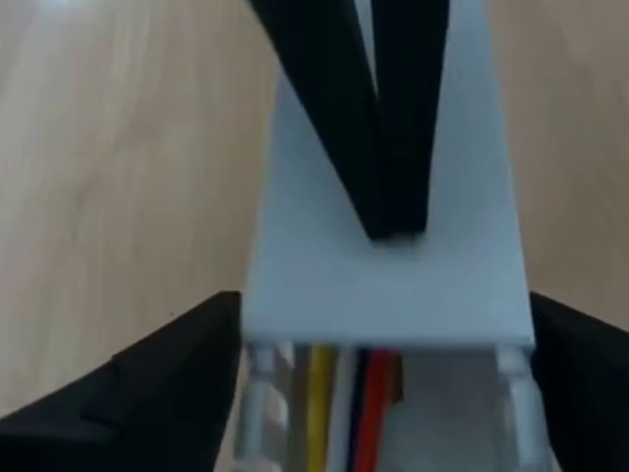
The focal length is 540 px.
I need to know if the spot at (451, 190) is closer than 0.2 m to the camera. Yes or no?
Yes.
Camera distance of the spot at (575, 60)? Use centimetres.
Around 17.4 cm.
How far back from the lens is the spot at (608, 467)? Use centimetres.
Around 7.6 cm.
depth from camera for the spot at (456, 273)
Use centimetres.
Around 9.2 cm.
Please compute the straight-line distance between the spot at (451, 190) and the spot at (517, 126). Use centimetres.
Around 8.1 cm.
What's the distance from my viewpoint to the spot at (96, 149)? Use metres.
Around 0.190 m.
